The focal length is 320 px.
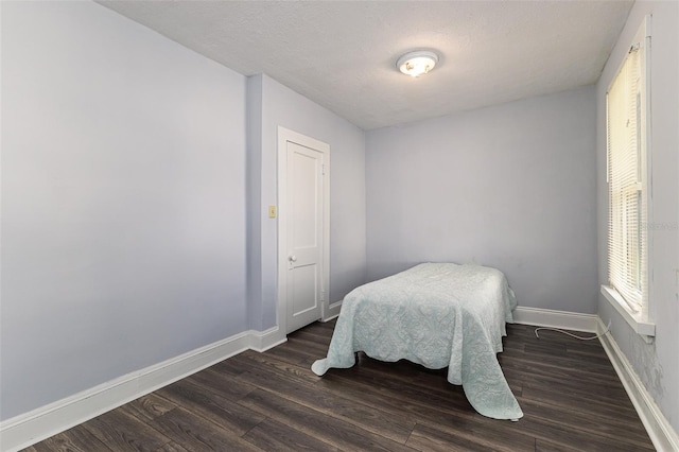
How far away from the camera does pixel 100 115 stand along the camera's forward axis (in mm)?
1992

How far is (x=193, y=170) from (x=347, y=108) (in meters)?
2.02

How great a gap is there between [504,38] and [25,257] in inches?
131

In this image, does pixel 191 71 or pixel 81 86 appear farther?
pixel 191 71

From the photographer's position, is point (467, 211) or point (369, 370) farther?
point (467, 211)

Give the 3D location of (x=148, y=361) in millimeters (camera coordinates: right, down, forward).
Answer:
(-1334, 942, 2227)

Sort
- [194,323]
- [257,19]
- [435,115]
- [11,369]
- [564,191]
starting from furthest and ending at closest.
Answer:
[435,115] > [564,191] > [194,323] > [257,19] > [11,369]

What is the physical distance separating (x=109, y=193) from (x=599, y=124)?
4122 millimetres

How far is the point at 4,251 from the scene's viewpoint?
64.1 inches

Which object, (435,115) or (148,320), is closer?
(148,320)

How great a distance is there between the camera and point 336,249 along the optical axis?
404 centimetres

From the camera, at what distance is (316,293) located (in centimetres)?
368

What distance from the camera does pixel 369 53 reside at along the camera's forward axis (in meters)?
2.55

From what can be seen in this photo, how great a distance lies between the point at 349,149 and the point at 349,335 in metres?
2.65

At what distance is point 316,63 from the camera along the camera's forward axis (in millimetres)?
2715

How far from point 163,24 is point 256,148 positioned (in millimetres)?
1087

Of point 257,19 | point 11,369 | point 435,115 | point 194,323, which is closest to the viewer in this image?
point 11,369

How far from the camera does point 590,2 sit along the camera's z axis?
6.51 ft

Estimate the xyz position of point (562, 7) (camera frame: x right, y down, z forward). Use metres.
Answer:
(1.42, -1.38, 2.03)

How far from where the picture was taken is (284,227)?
10.4ft

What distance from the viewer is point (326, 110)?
3.81 m

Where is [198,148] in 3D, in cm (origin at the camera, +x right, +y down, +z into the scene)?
(-113, -63, 256)

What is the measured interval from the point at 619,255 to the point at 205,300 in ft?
10.6
